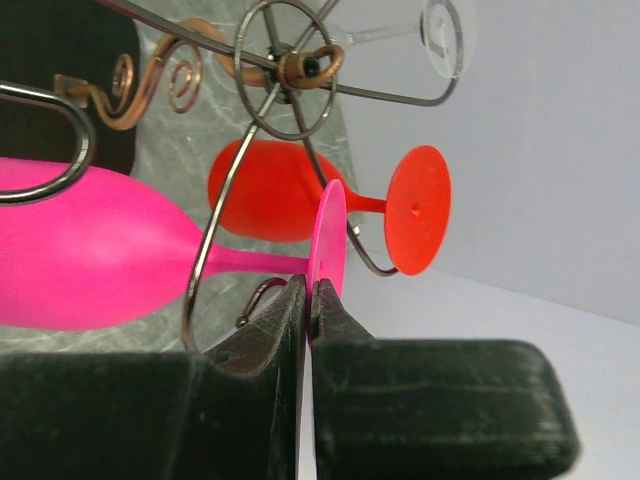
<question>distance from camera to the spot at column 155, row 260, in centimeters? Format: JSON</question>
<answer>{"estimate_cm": 16.1}</answer>
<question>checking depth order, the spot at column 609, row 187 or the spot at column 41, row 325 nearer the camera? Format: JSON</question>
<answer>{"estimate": "spot at column 41, row 325"}</answer>
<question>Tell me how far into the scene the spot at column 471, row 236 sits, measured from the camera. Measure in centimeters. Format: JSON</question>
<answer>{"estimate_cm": 58.5}</answer>
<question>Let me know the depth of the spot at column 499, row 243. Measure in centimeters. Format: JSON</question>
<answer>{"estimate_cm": 55.8}</answer>
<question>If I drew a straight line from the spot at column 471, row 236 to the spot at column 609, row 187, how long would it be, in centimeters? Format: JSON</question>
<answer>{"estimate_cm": 19.0}</answer>
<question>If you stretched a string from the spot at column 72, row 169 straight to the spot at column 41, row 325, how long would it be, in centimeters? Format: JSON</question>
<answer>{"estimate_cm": 9.3}</answer>
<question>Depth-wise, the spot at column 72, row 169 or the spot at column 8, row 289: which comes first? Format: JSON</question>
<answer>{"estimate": "spot at column 72, row 169"}</answer>
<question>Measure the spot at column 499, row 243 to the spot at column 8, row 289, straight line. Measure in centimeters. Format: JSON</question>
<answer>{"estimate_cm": 55.0}</answer>
